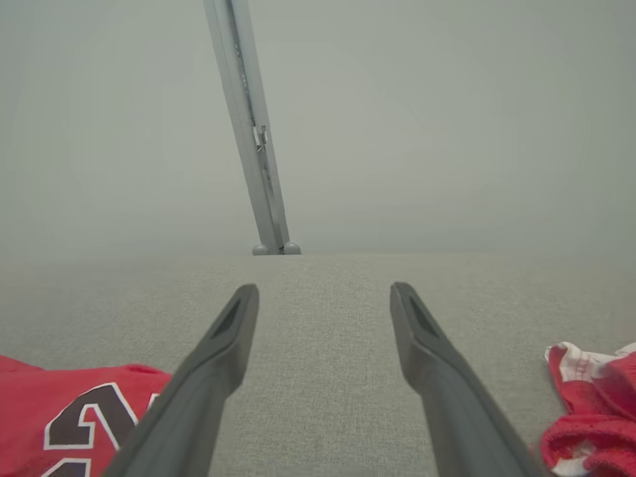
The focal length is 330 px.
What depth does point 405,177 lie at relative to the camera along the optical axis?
2.149ft

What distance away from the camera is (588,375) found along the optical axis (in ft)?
0.713

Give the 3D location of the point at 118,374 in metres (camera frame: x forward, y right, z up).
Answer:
(0.221, -0.140, -0.095)

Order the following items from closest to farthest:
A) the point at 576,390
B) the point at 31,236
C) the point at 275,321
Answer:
the point at 576,390, the point at 275,321, the point at 31,236

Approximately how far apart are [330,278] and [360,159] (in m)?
0.339

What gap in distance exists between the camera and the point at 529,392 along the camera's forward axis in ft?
0.742

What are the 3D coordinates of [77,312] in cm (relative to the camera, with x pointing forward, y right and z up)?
(38.4, -28.9, -8.9)

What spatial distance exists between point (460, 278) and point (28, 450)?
39.7cm

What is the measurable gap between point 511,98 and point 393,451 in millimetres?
585

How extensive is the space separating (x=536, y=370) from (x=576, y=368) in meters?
0.028

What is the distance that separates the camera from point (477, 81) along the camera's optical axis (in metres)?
0.559

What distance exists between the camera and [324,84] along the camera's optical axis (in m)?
0.615

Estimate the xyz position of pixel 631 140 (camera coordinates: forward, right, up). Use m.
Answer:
(0.539, 0.523, 0.164)

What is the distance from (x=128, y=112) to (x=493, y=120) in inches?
28.14

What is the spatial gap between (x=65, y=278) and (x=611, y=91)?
2.969 feet

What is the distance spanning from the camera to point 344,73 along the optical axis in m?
0.600

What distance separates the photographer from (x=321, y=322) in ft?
1.042

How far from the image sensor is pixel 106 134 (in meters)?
0.734

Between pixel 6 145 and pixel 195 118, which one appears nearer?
pixel 195 118

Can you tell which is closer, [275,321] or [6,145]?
[275,321]

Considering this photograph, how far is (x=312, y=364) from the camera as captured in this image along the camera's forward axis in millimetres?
267

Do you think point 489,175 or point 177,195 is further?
point 177,195

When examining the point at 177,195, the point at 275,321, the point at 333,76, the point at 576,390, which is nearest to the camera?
the point at 576,390
